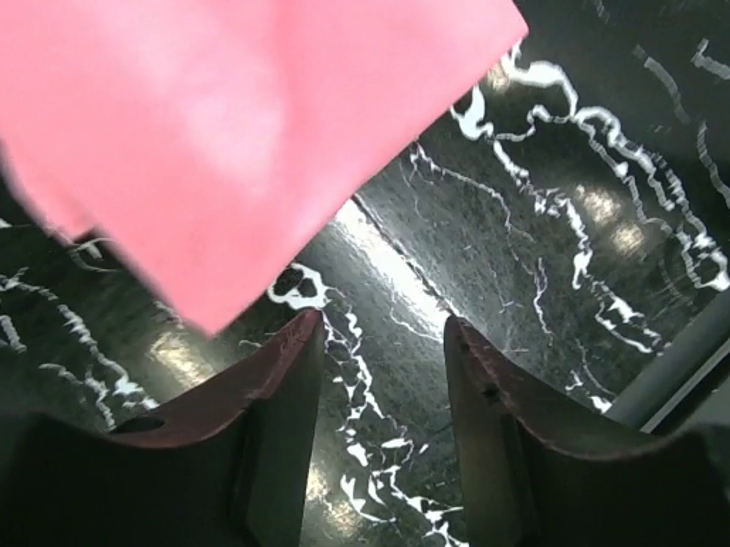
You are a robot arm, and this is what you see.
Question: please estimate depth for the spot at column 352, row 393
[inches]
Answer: 11.5 in

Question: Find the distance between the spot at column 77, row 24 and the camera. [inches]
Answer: 9.3 in

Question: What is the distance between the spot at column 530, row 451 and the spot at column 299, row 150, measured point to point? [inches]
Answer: 8.0 in

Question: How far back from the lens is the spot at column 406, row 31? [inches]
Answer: 10.1 in

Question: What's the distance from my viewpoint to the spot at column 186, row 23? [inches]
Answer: 9.5 in

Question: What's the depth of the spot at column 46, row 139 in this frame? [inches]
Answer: 9.3 in

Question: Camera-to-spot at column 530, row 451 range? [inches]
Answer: 2.7 in

